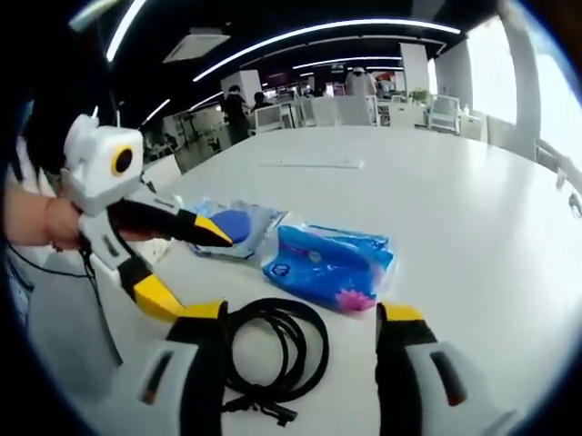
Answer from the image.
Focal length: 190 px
Query: does the blue plastic packet at (329, 263) exceed 5 inches in distance from the camera
Result: Yep
Query: what depth is point (275, 294) at
Say it as you would aloud.
Result: Eight inches
Query: Need depth of point (352, 156) from the camera. Say it as you would aloud.
Result: Twenty inches
Query: Along the viewing direction, how far away is point (231, 82)? Say it as you would aloud.
Result: One hundred seventy-four inches
Query: How far away does point (338, 152) sit from the point where this was shot? Say it as you would aloud.
Result: Twenty-two inches
Query: what is distance of point (405, 247) to the camera
Say it as you would aloud.
Result: Nine inches
Query: Out of point (217, 189) and point (359, 181), which is closer in?
Result: Point (359, 181)
Query: Could you tell me how far apart the blue plastic packet at (329, 263) and point (275, 294) really are? Say it as you would aloud.
Result: Three inches
